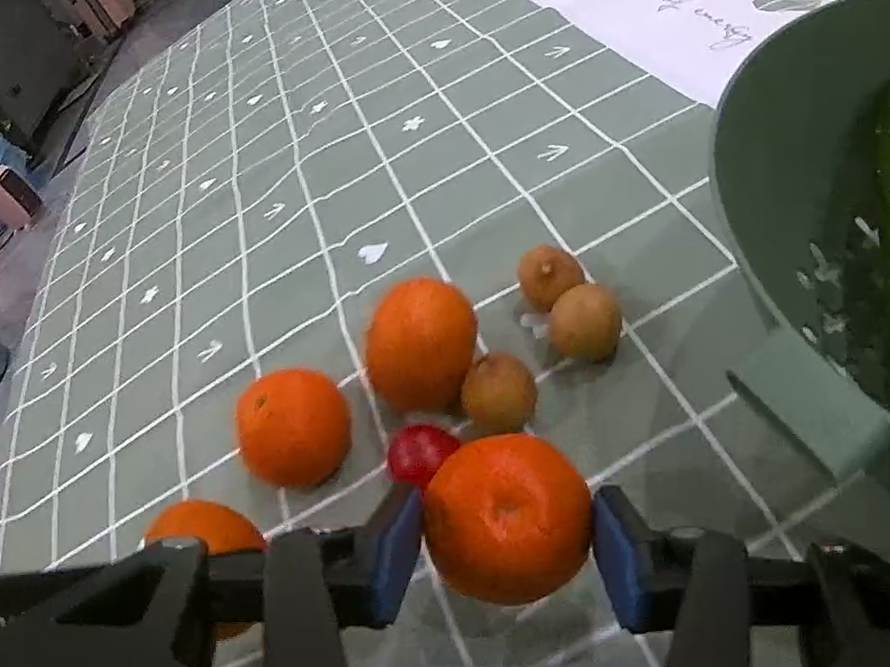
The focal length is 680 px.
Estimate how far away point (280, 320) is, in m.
0.32
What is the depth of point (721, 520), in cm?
18.7
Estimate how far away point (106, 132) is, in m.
0.66
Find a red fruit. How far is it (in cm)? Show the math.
Position in the image: (421, 446)
Endpoints: (394, 480), (438, 427)
Span in the image = √((438 − 394)² + (480 − 427)²) = 69 px
True span ≈ 2.3 cm
Depth = focal length × true span / span in the image = 680 × 2.3 / 69 = 22.7 cm
